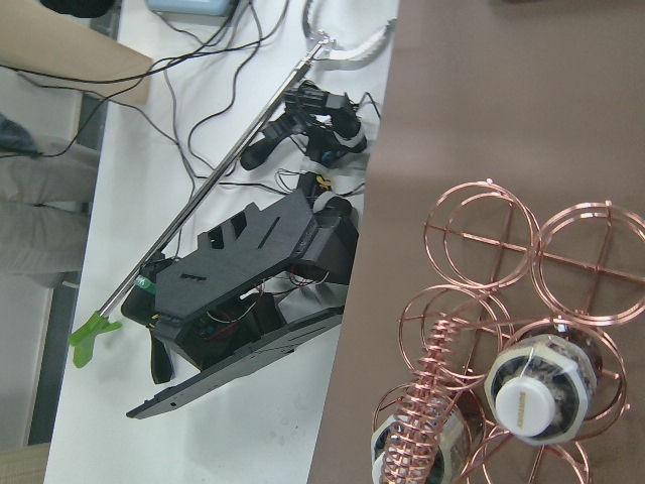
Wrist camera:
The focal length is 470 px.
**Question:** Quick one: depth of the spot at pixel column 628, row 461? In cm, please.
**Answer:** 39.2 centimeters

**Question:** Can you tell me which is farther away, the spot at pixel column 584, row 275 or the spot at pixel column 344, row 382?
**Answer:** The spot at pixel column 344, row 382

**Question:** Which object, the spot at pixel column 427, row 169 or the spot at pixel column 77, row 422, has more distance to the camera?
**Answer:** The spot at pixel column 77, row 422

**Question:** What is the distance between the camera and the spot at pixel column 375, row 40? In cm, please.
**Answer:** 59.9 centimeters

